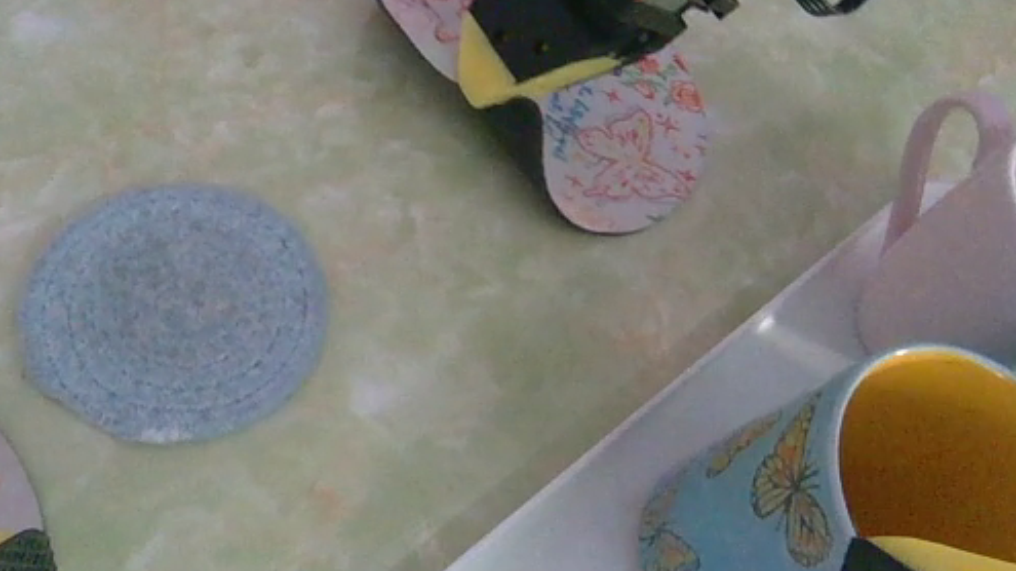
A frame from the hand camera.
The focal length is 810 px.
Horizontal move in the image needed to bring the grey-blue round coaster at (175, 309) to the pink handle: right.
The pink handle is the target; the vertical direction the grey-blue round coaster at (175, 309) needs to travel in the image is up.
